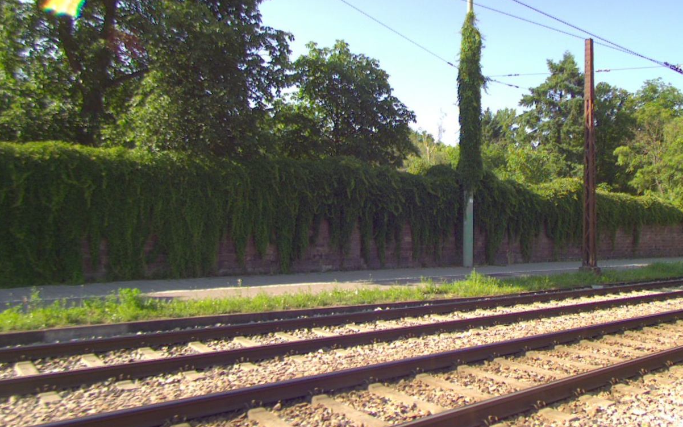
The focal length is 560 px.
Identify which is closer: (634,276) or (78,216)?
(78,216)

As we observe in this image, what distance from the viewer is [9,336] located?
23.6 ft

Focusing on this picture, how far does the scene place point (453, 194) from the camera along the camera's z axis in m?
19.9

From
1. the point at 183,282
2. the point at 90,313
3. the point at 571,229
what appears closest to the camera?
the point at 90,313

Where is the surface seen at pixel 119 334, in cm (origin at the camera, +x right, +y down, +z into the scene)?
(-302, 160, 790)

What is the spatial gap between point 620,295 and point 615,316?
421cm

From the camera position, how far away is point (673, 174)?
35429mm

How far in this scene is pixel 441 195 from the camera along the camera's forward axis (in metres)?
19.5

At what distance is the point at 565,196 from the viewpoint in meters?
24.3

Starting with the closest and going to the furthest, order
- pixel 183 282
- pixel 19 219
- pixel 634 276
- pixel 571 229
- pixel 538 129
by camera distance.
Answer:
pixel 19 219 → pixel 183 282 → pixel 634 276 → pixel 571 229 → pixel 538 129

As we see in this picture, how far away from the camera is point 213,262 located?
1472cm

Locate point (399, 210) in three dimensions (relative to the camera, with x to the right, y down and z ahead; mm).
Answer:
(1910, -83, 18387)

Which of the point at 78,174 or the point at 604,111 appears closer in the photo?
the point at 78,174

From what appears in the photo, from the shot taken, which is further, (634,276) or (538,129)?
(538,129)

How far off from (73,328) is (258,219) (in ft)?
26.5

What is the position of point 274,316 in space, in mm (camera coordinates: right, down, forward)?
(-1094, 1627, 9303)

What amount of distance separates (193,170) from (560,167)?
4392 cm

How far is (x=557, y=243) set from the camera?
80.1 feet

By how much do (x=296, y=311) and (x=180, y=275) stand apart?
5.60 metres

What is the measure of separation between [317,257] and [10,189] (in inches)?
313

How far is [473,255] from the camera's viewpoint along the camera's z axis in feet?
66.0

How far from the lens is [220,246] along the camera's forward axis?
14987 millimetres

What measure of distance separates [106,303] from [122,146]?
24.1 ft
